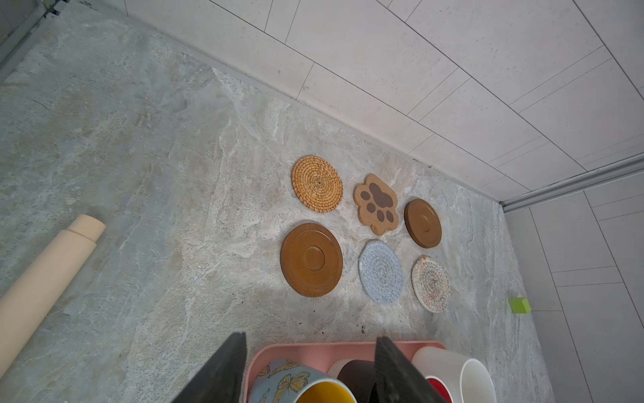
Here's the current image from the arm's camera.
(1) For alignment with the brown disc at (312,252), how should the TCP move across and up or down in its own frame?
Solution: 4 millimeters right, 131 millimeters down
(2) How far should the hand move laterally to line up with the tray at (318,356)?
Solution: 13 millimeters right
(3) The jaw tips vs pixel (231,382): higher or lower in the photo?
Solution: higher
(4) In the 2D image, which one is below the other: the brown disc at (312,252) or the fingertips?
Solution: the fingertips
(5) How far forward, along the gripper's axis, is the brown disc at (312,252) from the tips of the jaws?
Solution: ~244 millimeters
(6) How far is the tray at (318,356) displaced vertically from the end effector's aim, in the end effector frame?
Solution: 227 millimeters down
